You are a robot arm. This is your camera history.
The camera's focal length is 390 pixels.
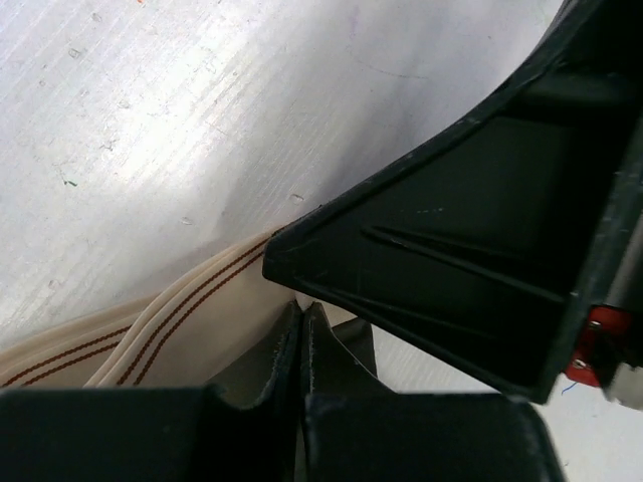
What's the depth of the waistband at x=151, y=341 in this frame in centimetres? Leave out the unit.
12.7
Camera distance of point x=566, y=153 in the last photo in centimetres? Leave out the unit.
8.4
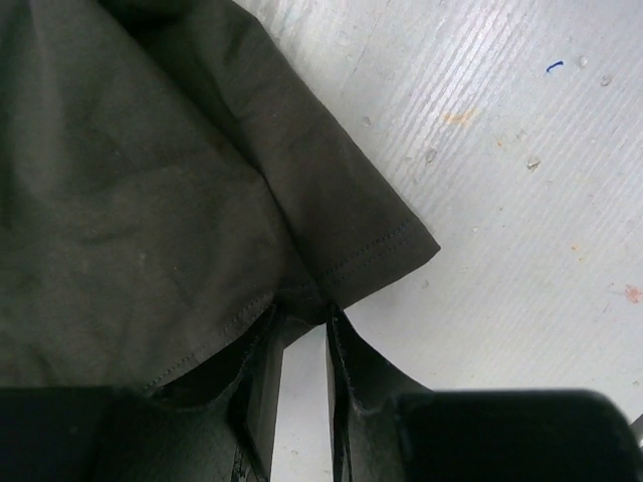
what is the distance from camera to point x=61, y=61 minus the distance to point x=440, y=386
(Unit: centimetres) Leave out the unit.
-5.7
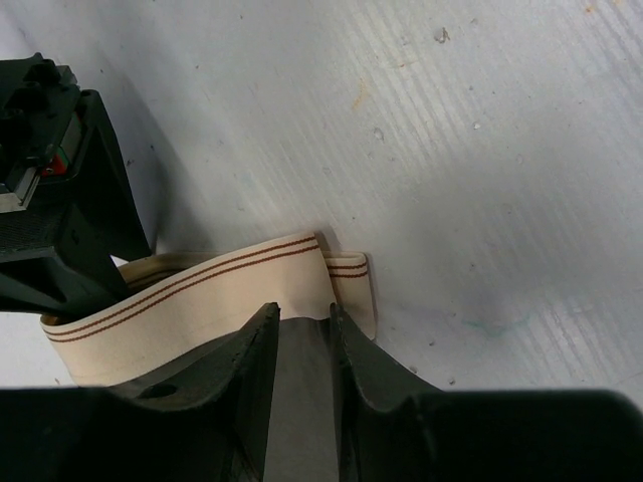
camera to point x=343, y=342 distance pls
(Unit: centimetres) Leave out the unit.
10.2
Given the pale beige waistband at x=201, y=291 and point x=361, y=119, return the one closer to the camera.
point x=361, y=119
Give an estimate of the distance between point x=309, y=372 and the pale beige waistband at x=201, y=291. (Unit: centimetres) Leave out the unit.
6.5
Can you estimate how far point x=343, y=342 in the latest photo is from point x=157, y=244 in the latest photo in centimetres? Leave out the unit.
14.4
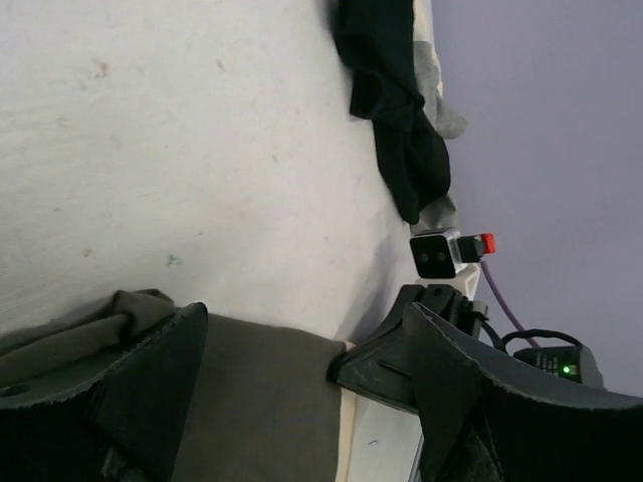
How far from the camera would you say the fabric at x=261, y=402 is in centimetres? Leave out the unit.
19.0
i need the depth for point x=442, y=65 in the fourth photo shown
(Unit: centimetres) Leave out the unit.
63.9
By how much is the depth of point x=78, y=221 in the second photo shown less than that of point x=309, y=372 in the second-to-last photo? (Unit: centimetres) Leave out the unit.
4.8
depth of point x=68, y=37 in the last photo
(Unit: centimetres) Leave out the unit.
11.2
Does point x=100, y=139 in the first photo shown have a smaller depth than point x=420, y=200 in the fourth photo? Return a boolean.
True
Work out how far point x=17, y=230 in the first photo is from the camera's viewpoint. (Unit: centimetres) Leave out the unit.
11.7
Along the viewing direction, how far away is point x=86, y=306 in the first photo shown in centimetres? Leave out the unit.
12.5
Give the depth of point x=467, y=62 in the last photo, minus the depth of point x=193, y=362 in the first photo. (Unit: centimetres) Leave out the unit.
48.6
